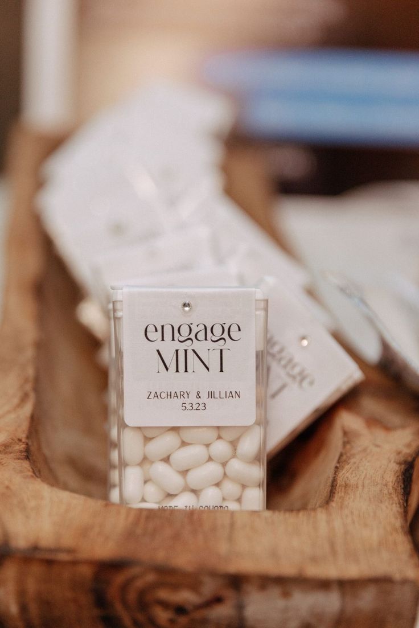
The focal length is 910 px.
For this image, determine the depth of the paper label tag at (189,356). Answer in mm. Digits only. 229
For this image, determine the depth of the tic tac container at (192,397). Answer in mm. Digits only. 228
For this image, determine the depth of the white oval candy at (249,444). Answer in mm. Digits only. 229
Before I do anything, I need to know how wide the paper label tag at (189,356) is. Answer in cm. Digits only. 3.3
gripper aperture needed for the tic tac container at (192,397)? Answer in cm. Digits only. 3.7
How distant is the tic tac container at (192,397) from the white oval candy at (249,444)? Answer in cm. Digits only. 1.8
